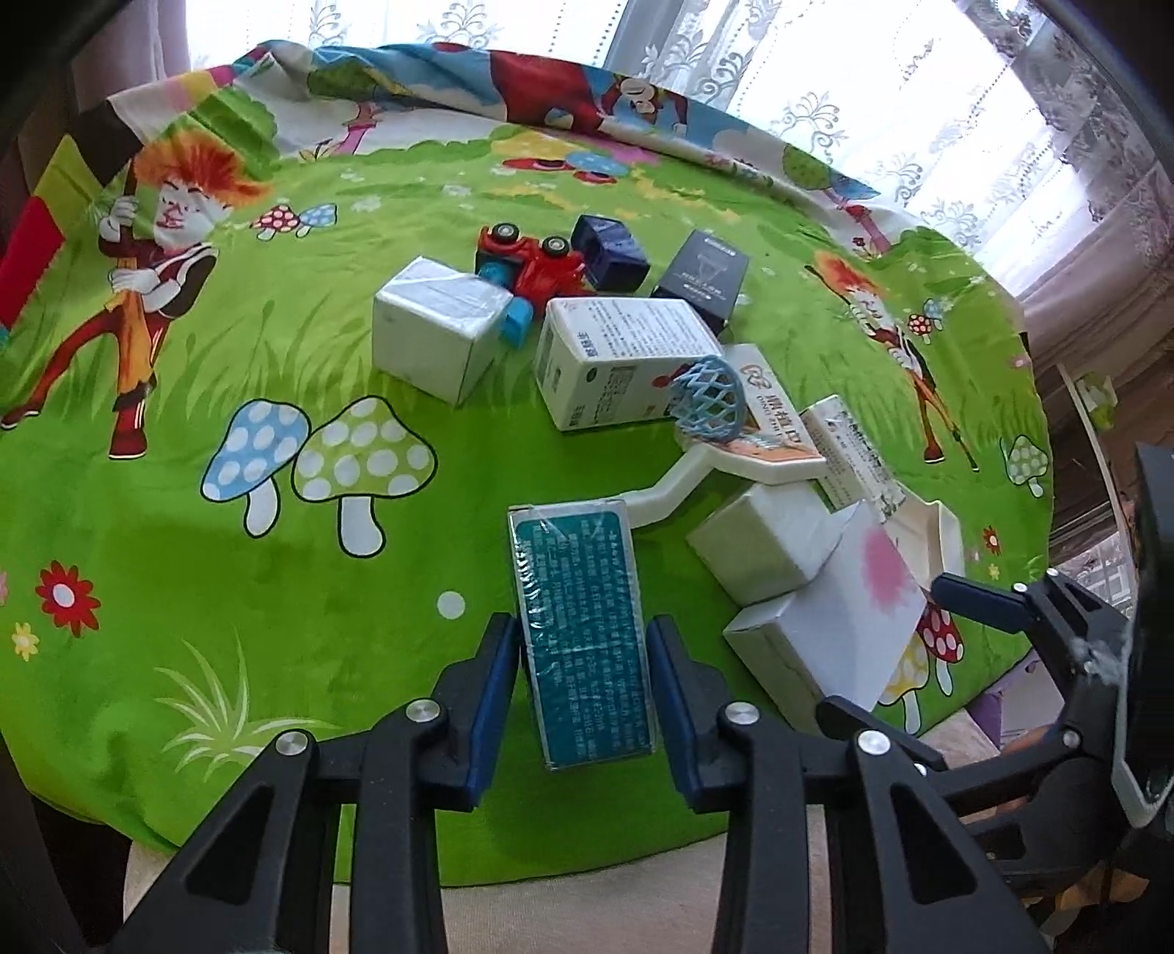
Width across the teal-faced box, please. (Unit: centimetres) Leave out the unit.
3.0

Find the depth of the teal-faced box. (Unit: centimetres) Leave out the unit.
10.8

